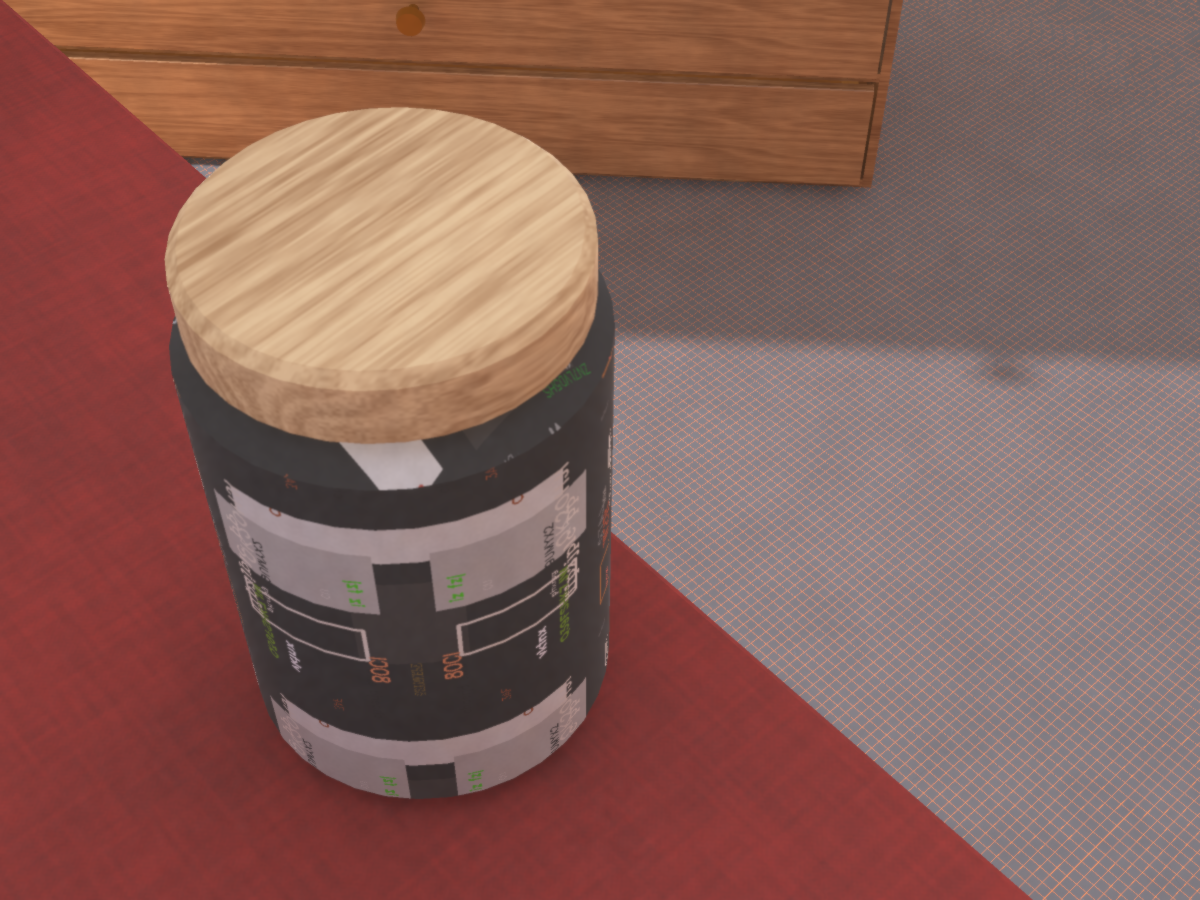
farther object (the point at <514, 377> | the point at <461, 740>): the point at <461, 740>
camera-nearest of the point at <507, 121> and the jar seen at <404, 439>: the jar seen at <404, 439>
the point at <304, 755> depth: 0.299 metres
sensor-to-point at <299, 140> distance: 0.252 metres
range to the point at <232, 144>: 1.580 metres
